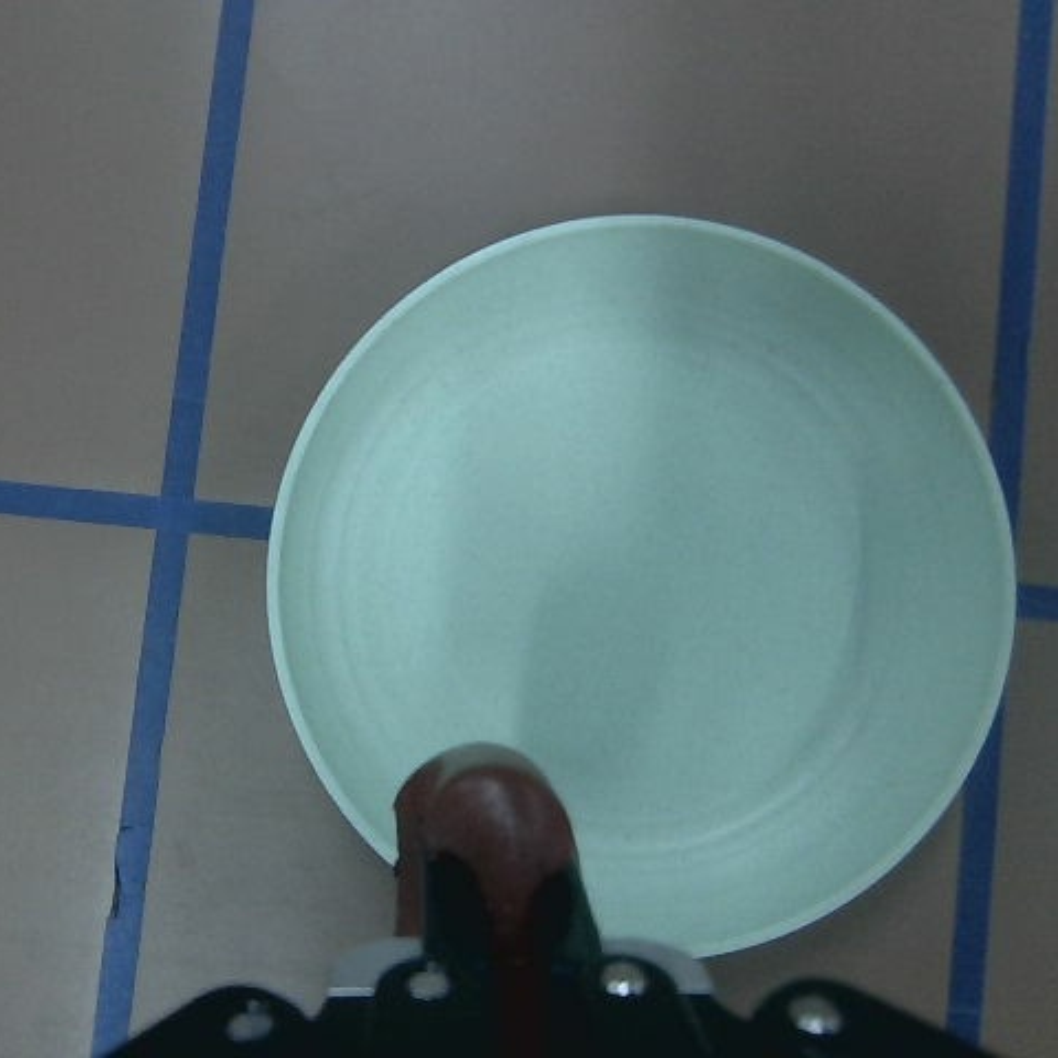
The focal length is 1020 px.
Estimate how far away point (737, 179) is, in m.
0.303
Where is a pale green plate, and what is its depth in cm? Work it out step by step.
Position in the image: (653, 552)
Edges: (290, 451), (1002, 693)
Apparent size = sqrt((1002 - 290)**2 + (693 - 451)**2) = 752 px
True size ~ 19.8 cm
Depth = focal length * true size / apparent size = 1020 * 19.8 / 752 = 26.9 cm
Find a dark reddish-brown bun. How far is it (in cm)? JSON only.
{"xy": [481, 821], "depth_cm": 13.8}
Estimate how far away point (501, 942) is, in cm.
13.4
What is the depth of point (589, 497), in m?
0.295
